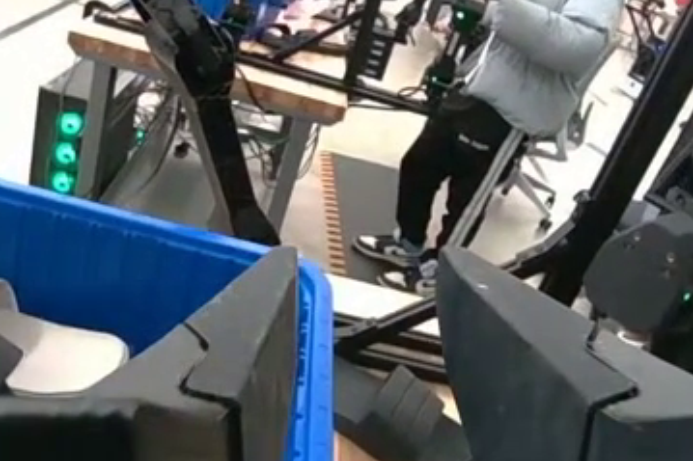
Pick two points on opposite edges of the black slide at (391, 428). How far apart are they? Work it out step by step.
Physical span ≈ 9.4 cm
Opposite edges: (371, 456), (424, 384)
Span in the image = √((424 - 371)² + (456 - 384)²) = 89 px
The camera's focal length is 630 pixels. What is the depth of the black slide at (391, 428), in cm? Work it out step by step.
Depth = focal length · physical span / span in the image = 630 · 9.4 / 89 = 66.5 cm
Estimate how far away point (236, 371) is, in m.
0.064
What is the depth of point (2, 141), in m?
2.563
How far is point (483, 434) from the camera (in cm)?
8.4
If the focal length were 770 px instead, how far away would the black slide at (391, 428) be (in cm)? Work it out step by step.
Depth = focal length · physical span / span in the image = 770 · 9.4 / 89 = 81.3 cm
